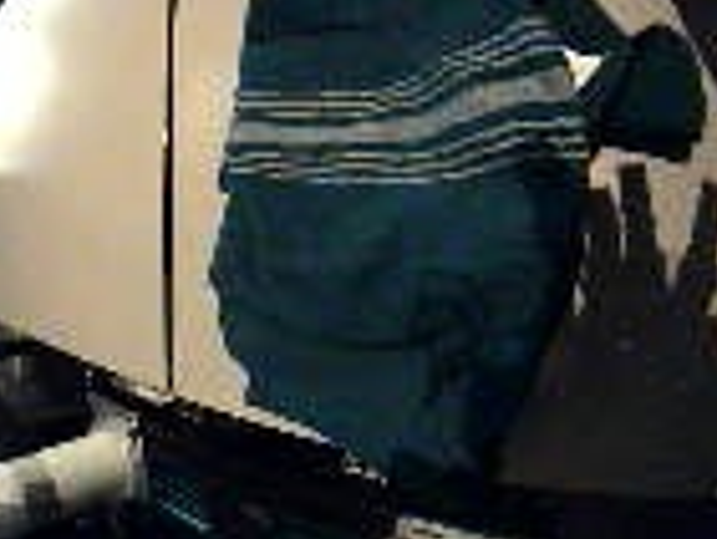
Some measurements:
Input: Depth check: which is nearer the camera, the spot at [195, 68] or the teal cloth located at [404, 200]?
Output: the teal cloth located at [404, 200]
